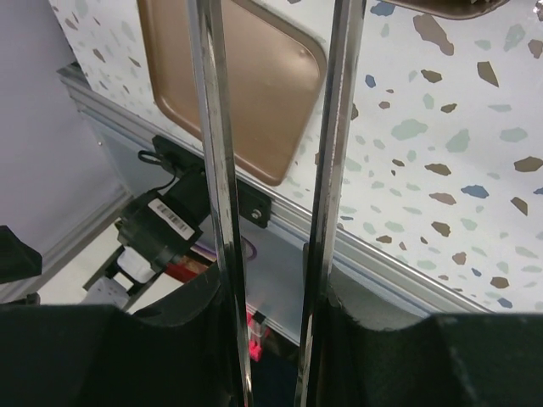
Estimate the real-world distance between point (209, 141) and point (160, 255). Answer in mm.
343 mm
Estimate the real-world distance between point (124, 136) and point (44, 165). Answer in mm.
156 mm
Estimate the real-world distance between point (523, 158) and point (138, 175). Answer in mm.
593 mm
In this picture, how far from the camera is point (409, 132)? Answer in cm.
25.0 cm
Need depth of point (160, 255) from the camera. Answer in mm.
384 mm
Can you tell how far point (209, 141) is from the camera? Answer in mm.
70 mm
